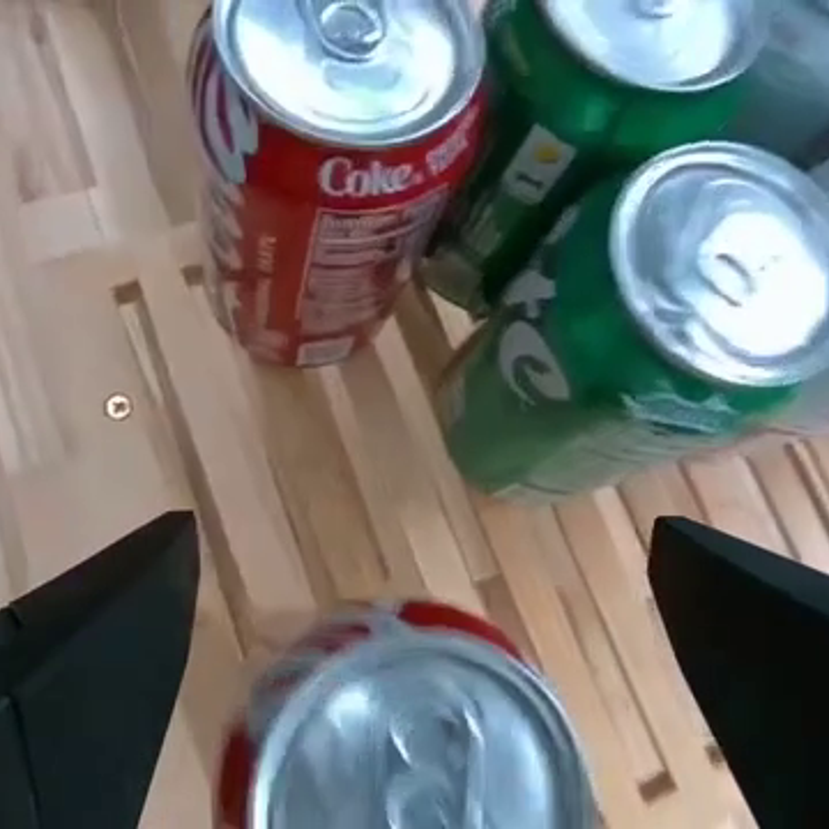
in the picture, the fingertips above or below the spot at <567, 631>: above
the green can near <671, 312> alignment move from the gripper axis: 45 mm to the right, 25 mm up
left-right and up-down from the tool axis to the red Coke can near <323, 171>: 21 mm to the left, 49 mm up
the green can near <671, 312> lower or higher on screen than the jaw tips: higher
